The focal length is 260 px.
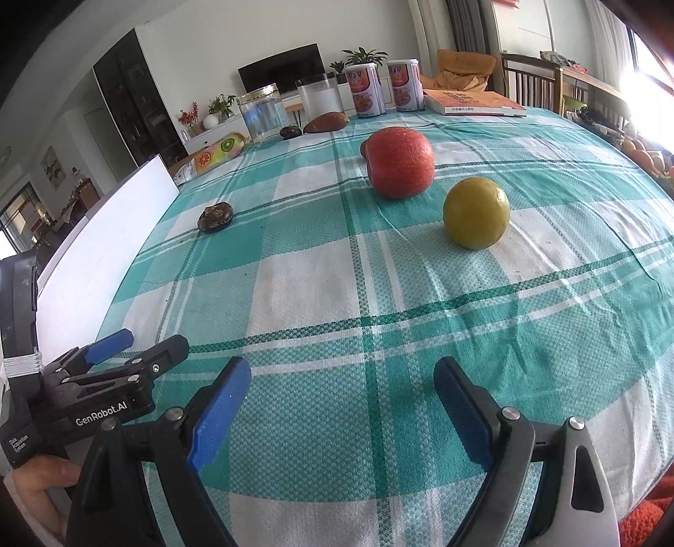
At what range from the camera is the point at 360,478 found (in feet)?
0.31

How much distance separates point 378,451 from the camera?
101 mm

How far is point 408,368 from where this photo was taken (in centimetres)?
12.5

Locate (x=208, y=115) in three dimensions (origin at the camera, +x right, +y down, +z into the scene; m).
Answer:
(-1.493, -1.963, 2.149)

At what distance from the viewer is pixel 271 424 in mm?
120

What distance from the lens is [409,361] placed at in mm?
128

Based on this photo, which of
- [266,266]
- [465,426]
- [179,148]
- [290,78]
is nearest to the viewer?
[465,426]

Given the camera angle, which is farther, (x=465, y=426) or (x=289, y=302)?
(x=289, y=302)

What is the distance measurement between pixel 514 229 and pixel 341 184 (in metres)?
0.18

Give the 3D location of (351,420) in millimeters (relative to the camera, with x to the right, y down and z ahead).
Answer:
(5, 63, 114)

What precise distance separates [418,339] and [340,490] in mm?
88

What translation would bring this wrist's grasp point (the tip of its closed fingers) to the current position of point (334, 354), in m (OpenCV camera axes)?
(-0.005, -0.001, 0.011)

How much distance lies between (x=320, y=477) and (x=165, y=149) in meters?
3.56

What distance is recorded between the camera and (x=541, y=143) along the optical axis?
0.27 metres

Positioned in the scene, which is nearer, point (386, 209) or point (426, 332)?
point (426, 332)

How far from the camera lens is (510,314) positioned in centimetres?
12.9

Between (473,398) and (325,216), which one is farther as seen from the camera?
(325,216)

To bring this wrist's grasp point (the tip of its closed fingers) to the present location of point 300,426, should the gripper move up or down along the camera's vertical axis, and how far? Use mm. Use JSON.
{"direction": "down", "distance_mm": 33}

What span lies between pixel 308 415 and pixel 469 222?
0.488ft

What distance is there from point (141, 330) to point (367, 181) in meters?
0.28

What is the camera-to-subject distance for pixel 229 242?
24.6cm

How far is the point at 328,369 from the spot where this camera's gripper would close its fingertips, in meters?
0.01

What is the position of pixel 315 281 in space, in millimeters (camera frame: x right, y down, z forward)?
(-18, -6, 180)

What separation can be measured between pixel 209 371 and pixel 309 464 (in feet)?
0.30

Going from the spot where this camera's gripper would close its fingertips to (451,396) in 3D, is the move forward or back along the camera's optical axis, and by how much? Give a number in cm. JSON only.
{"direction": "back", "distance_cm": 3.8}

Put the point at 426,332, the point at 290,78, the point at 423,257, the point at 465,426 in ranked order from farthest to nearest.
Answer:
the point at 290,78 → the point at 423,257 → the point at 426,332 → the point at 465,426

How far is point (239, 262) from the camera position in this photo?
0.718ft
